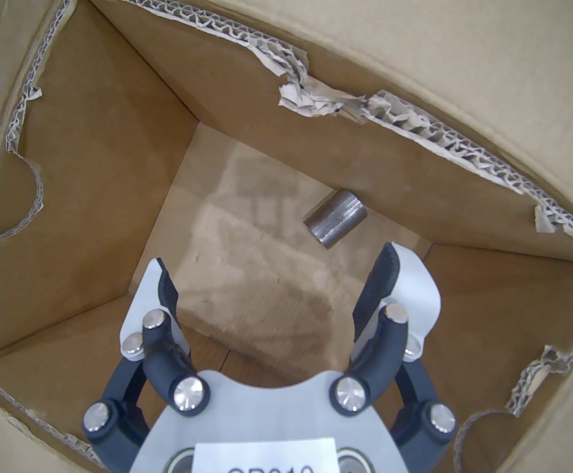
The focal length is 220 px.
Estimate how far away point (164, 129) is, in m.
0.188
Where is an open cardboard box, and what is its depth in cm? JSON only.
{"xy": [103, 192], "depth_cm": 16.2}
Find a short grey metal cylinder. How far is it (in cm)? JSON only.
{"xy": [335, 218], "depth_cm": 20.4}
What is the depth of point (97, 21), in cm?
9.8
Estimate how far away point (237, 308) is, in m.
0.250
